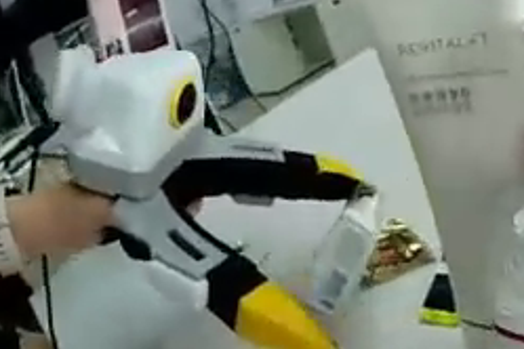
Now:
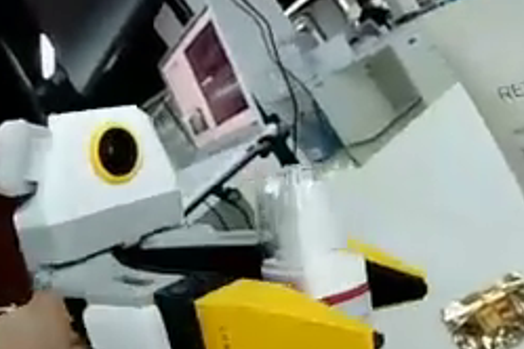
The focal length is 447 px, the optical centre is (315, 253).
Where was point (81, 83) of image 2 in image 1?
[6, 2]
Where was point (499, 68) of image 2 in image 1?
[402, 30]
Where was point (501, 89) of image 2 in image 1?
[401, 46]
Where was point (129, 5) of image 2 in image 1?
out of view
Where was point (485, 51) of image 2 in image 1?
[393, 15]
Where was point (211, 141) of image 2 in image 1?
hidden
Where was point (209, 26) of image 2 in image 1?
out of view
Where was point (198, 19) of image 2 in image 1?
out of view
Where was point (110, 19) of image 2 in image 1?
out of view
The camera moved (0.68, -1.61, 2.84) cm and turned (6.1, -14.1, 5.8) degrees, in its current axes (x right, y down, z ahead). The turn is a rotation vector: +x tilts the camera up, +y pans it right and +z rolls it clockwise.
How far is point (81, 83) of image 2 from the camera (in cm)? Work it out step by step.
Match in image 1: (6, 2)
Lens distortion: too large to triangulate
Estimated depth ≈ 89.7 cm
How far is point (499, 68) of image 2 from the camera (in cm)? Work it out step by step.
Match in image 1: (402, 30)
Lens distortion: too large to triangulate
Estimated depth ≈ 10.2 cm
